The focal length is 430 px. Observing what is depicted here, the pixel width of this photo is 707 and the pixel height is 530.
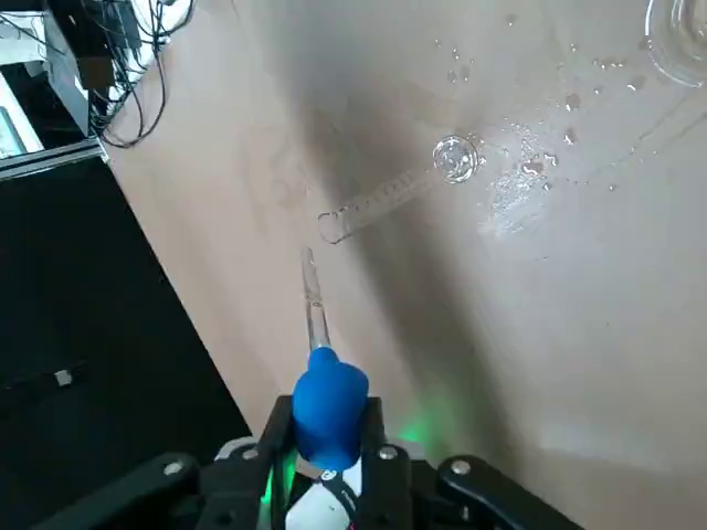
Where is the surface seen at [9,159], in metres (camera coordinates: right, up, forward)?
(-0.913, 0.284, 1.121)

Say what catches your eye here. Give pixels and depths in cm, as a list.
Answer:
- pipette (327,399): 13.6 cm
- slim tube (388,198): 63.3 cm

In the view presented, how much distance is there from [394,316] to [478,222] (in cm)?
25.3

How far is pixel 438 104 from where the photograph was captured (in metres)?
0.53

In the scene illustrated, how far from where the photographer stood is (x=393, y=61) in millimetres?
538

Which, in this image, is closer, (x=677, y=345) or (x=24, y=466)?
(x=677, y=345)

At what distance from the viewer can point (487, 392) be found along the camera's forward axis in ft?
2.23

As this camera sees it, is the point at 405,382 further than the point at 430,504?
Yes

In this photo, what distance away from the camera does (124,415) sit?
124.7 cm

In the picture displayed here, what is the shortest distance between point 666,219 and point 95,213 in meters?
1.37

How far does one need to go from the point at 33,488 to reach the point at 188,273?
0.67 m

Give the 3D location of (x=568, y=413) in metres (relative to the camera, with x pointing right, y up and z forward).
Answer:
(0.300, -0.206, 0.597)

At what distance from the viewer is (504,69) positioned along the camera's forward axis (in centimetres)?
45.8

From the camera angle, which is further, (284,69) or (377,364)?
(377,364)

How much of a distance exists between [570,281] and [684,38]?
26.2 centimetres

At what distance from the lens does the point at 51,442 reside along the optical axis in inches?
44.57

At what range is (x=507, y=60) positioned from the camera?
1.484 feet

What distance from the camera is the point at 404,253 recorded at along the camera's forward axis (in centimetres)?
66.7
